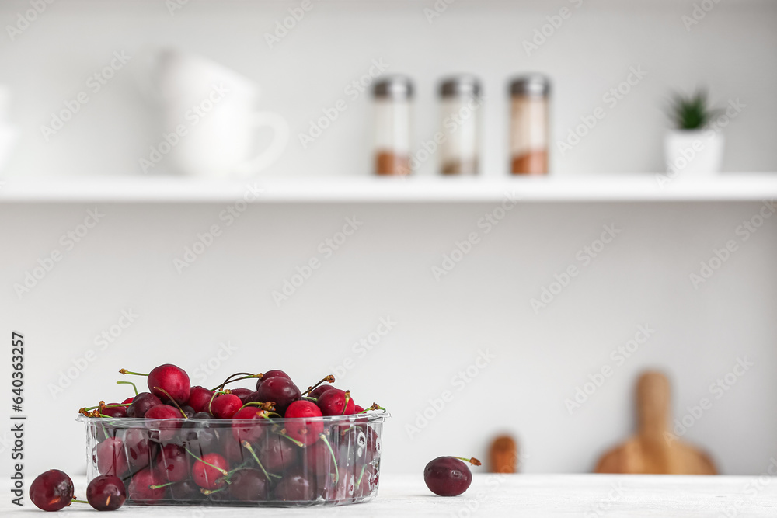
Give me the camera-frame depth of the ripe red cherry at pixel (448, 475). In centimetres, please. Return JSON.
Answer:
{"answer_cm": 78.1}
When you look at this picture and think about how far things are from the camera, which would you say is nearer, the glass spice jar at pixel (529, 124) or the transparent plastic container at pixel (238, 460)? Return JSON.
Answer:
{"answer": "transparent plastic container"}
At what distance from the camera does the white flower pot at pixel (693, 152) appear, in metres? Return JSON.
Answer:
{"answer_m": 1.088}
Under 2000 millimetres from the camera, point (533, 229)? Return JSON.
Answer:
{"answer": true}
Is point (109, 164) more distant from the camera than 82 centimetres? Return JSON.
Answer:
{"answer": true}
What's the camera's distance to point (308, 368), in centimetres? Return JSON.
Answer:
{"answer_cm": 115.8}
